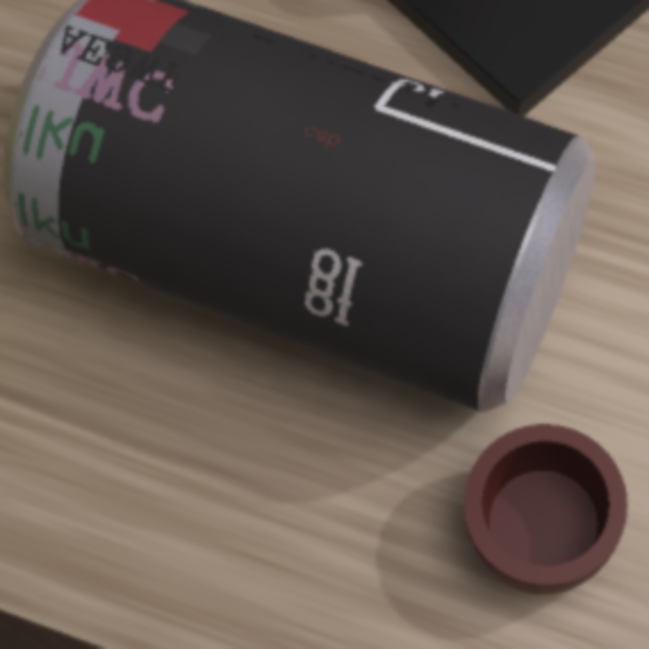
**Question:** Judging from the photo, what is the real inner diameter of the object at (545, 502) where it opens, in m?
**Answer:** 0.03

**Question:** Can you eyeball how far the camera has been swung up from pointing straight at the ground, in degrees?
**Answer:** 22

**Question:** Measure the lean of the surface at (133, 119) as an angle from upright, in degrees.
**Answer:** 72

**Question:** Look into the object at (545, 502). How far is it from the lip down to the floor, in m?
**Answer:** 0.02

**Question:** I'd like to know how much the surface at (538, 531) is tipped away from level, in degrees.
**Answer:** 0

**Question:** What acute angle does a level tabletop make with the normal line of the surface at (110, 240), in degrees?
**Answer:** 19

